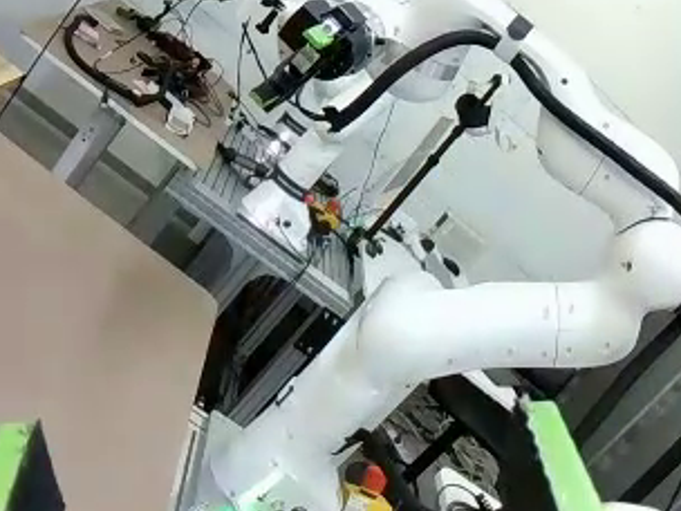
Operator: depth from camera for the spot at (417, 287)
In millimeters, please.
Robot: 1017
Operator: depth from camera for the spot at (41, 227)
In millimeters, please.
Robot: 997
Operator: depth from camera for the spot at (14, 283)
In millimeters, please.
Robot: 860
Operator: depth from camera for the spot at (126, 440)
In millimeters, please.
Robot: 791
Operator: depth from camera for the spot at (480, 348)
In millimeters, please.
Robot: 953
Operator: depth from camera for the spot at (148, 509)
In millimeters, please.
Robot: 734
